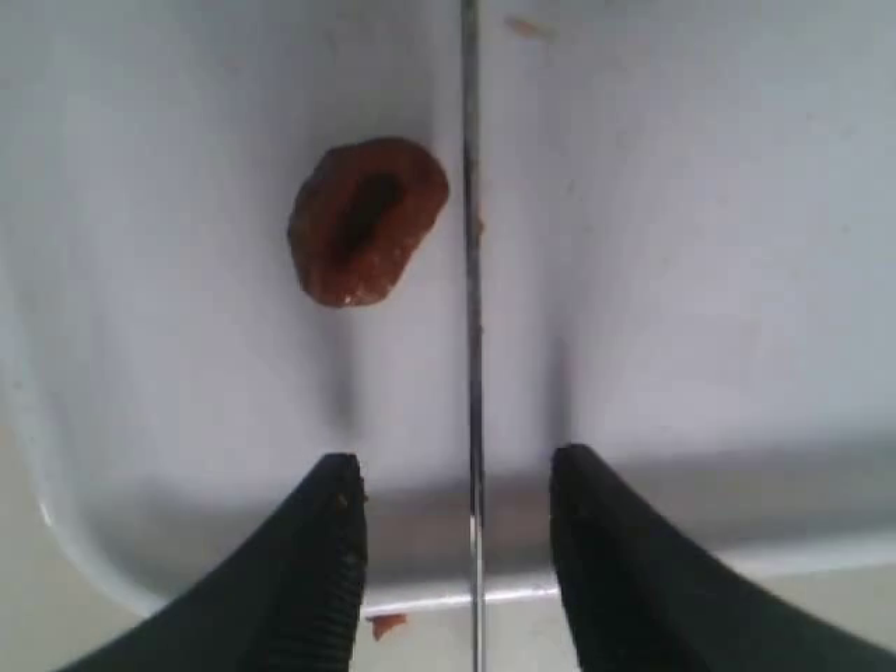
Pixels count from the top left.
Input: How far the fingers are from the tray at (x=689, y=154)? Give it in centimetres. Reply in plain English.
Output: 7.1 centimetres in a straight line.
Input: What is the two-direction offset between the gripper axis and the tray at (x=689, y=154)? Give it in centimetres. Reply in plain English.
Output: It's 3.9 centimetres to the right and 5.7 centimetres up.
